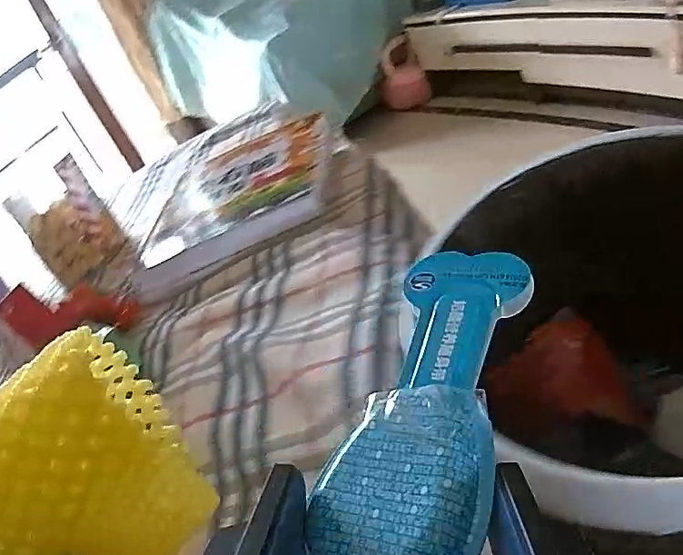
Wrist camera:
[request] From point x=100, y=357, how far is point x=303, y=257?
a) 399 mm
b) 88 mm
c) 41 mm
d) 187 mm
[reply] d
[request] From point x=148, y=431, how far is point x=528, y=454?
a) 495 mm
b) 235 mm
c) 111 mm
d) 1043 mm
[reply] c
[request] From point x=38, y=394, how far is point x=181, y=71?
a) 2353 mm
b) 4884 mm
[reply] a
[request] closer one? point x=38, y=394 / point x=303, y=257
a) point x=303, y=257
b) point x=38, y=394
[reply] b
